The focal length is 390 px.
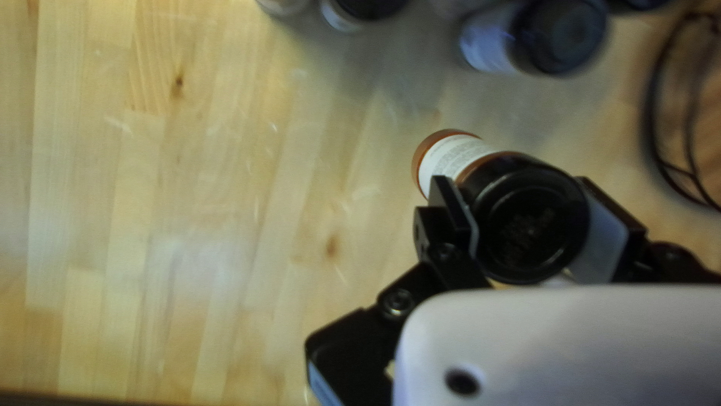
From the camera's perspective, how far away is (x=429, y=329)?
8.4 cm

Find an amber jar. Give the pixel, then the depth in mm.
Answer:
(450, 153), 181 mm

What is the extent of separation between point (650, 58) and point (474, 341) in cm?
35.1

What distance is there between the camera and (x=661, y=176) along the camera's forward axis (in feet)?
1.170

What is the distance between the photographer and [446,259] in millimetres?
120

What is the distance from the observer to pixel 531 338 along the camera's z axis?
3.08 inches

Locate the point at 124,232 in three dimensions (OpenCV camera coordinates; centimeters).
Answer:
(-18.2, 2.9, 31.4)

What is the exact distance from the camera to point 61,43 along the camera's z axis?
0.866 feet

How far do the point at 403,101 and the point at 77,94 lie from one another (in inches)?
9.22

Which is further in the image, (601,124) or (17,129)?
(601,124)

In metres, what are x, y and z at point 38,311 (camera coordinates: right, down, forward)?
(-0.262, 0.096, 0.328)

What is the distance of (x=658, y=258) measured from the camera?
0.366ft

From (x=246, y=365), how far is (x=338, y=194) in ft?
0.624

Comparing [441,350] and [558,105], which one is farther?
[558,105]

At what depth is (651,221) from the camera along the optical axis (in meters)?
0.372

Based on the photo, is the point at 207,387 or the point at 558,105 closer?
the point at 558,105

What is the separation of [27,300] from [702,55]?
566mm

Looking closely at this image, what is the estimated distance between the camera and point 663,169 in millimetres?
335
